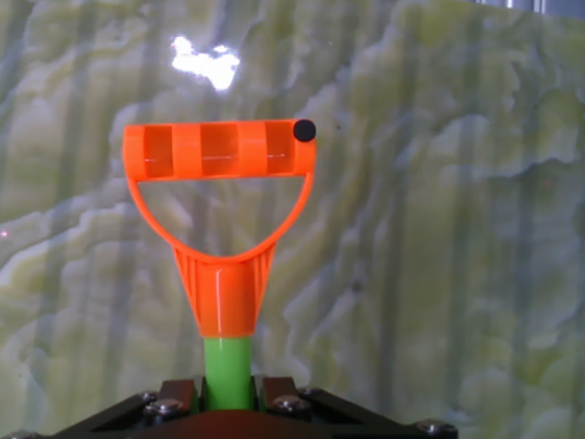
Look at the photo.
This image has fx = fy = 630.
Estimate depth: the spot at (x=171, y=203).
I'd estimate 14.6 in.
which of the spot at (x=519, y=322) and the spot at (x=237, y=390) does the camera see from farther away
That's the spot at (x=519, y=322).
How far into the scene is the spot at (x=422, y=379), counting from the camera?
Approximately 15.3 in.
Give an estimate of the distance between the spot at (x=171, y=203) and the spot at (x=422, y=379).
I'd say 7.1 in.
